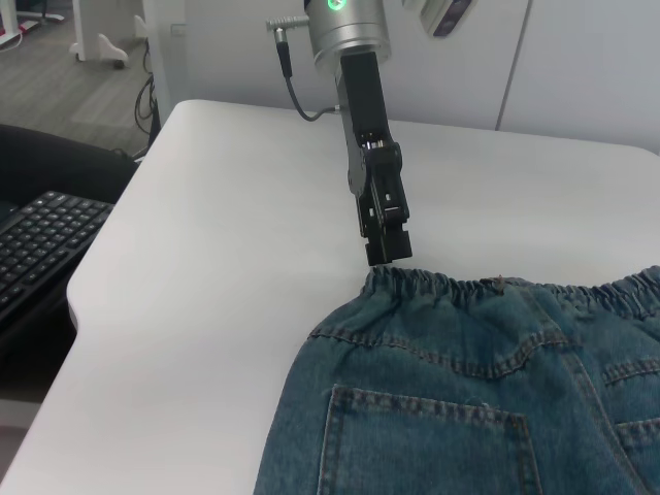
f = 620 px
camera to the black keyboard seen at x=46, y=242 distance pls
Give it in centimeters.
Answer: About 71.4 cm
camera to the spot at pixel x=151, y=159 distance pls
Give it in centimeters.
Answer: About 62.5 cm
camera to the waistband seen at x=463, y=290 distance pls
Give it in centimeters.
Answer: About 45.7 cm
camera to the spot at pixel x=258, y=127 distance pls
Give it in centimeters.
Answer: About 71.8 cm
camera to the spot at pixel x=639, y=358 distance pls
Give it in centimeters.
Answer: About 41.2 cm
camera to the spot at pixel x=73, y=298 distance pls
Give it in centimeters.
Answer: About 43.9 cm
